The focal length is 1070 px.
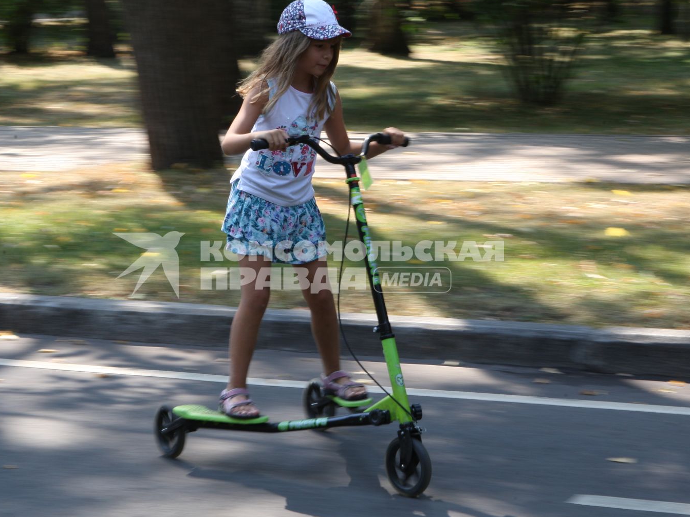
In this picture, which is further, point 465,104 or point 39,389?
point 465,104

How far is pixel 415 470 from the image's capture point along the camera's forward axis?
420 cm

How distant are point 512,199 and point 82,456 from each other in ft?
18.5

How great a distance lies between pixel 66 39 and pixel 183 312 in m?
30.8

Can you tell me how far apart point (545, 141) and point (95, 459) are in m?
9.34

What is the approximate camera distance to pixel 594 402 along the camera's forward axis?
530cm

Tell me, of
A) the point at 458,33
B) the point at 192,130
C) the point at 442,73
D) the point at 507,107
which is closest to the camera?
the point at 192,130

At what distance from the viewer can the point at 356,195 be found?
437 centimetres

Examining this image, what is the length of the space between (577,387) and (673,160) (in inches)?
260

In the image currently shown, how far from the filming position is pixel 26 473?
4.41 meters

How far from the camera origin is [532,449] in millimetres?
4694

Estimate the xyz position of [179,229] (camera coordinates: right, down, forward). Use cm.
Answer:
(-130, -23, 838)

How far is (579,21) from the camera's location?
1616 cm

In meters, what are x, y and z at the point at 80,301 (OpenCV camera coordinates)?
(-1.63, 0.27, 6.60)

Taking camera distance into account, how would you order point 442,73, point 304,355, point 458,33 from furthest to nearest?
point 458,33 > point 442,73 > point 304,355

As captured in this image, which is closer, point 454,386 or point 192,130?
point 454,386

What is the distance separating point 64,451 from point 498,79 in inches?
716

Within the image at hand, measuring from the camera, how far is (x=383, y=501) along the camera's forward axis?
164 inches

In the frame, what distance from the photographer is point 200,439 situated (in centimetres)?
493

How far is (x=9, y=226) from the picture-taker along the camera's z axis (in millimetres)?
8560

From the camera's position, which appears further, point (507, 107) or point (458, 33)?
point (458, 33)

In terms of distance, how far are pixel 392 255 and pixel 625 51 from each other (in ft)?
75.2

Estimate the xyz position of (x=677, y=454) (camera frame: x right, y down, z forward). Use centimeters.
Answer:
(141, 84, 462)
